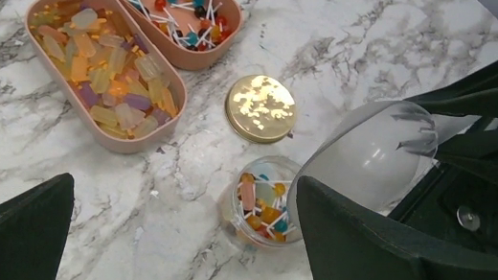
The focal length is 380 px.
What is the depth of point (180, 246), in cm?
36.4
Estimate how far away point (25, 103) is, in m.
0.385
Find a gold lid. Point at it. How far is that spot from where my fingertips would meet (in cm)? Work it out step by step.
Where the fingertips would meet: pixel (184, 184), depth ≈ 14.9 cm
Gold lid: pixel (260, 108), depth ≈ 43.0 cm
Forward = object depth − fingertip depth = 43.0 − 14.9 = 28.1 cm
Right of the fingertips ≈ 7.5 cm
Down from the fingertips ≈ -5.1 cm
Straight-line distance = √(forward² + right² + down²) = √(28.1² + 7.5² + (-5.1)²) = 29.5 cm
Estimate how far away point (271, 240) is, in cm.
33.7
